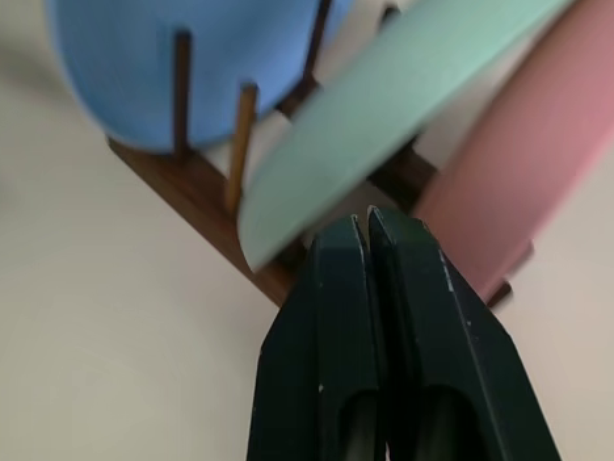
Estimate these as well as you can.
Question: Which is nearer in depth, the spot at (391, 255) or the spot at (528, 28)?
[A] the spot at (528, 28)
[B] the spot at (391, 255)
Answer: B

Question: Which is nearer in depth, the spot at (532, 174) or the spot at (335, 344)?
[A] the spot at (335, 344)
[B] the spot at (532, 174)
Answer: A

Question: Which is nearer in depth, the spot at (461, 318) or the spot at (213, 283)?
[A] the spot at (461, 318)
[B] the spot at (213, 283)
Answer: A

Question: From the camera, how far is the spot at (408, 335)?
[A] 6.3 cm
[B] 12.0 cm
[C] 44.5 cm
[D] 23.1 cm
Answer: A

